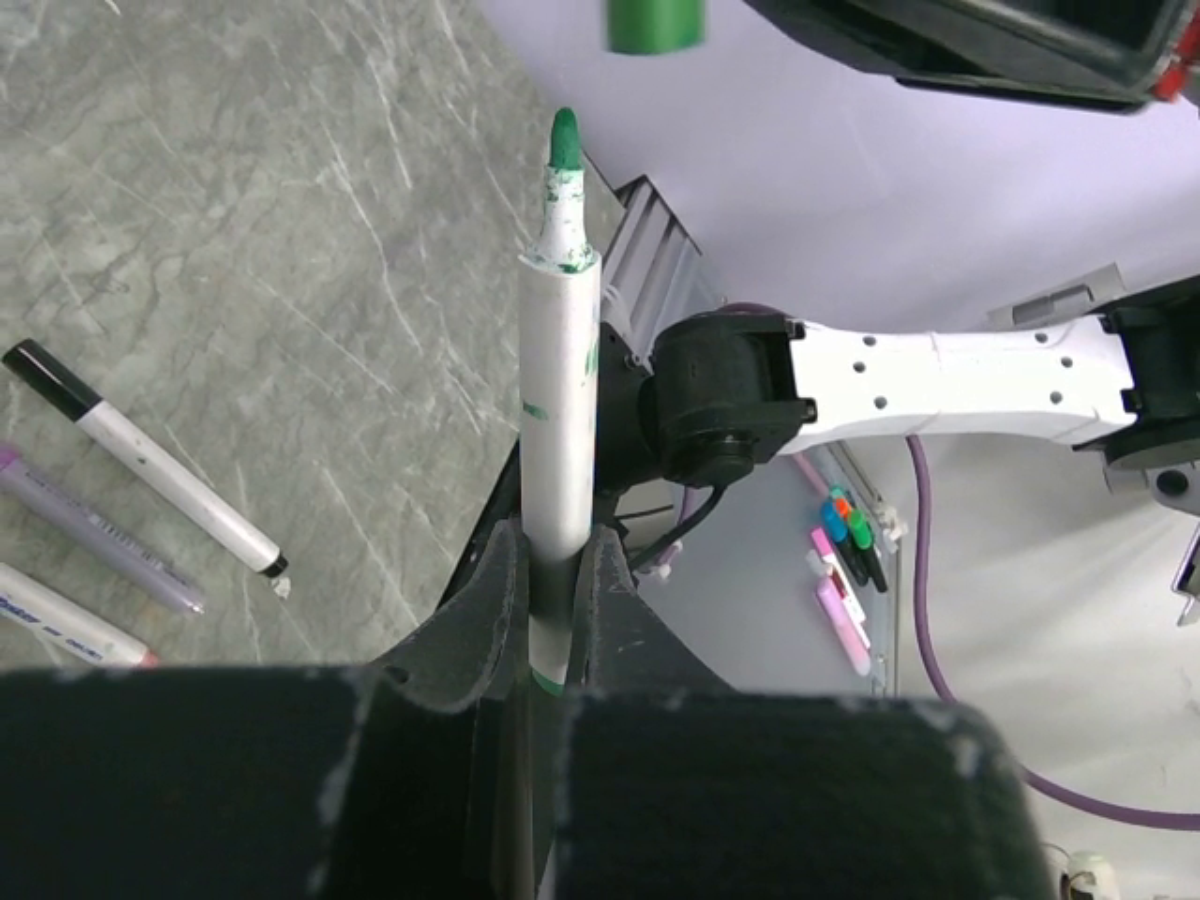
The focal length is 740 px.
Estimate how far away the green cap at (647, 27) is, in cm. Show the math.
Real size ≈ 1.1 cm
Edges: (608, 27), (704, 27)
Size in pixels = 704 - 608 = 96 px
Distance = focal length * real size / size in pixels = 740 * 1.1 / 96 = 8.5 cm
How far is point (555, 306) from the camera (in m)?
0.104
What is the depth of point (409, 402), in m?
0.388
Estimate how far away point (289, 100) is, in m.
0.377
